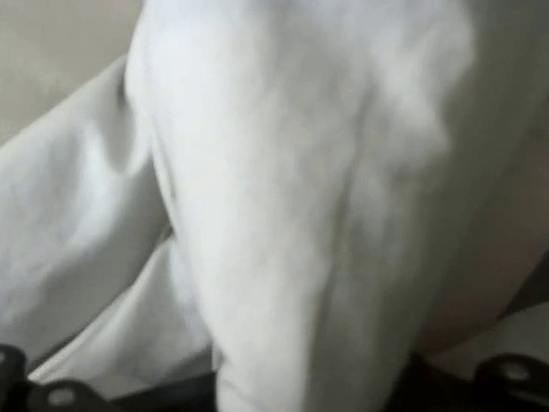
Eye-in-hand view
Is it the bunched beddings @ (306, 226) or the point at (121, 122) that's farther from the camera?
point at (121, 122)
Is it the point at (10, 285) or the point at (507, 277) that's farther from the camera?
point at (507, 277)
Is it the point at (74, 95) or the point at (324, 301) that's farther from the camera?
point at (74, 95)
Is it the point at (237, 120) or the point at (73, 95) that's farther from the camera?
point at (73, 95)
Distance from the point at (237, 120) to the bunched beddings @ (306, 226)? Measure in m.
0.019
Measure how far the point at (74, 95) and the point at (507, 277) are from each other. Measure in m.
0.110
